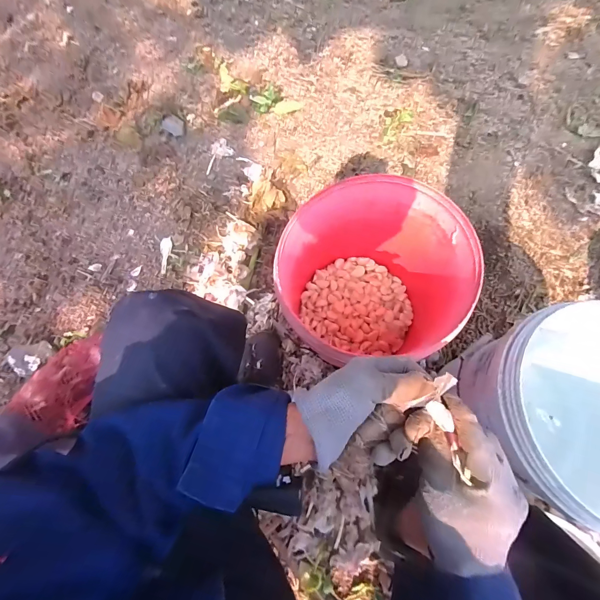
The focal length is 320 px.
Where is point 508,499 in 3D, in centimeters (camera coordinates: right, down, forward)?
(16.8, 16.1, 25.5)

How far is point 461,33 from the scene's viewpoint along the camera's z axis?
45.50 inches

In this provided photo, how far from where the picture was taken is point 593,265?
0.884 m

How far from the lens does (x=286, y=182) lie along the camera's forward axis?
93.6 centimetres

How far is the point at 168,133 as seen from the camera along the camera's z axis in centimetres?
97.9

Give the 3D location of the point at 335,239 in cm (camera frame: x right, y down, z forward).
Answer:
(7.3, -12.7, 66.0)

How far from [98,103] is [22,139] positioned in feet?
0.795

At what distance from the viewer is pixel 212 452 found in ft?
0.933

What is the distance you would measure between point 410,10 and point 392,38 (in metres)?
0.172

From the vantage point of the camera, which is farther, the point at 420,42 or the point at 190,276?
the point at 420,42

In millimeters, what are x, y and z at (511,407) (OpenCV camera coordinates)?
(285, 145, 428)

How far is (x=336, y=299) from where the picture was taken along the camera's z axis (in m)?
0.744

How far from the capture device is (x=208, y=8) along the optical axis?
1.164m

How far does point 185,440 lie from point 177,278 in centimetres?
62.0

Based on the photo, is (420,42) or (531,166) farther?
(420,42)

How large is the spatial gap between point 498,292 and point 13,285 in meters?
1.267

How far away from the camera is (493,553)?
0.832 feet

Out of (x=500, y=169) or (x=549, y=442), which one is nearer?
(x=549, y=442)

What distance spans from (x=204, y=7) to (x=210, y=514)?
5.120 ft

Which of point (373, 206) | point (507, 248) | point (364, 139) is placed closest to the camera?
point (373, 206)

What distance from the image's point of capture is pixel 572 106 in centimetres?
103.5

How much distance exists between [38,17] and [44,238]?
34.50 inches

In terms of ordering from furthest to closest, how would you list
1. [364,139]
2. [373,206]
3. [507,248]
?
[364,139], [507,248], [373,206]
